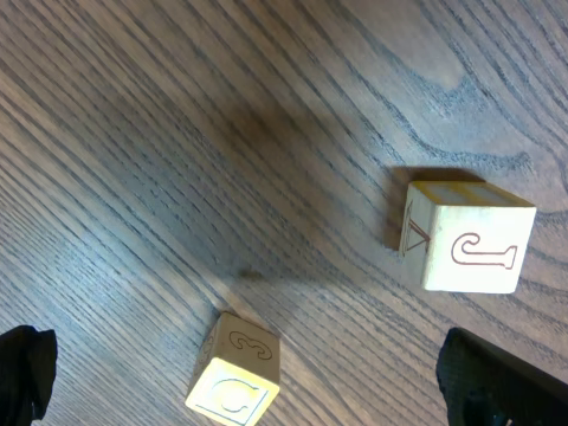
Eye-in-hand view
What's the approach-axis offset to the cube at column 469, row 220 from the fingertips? Approximately 1.4 in.
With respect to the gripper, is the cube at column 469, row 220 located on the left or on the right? That's right.
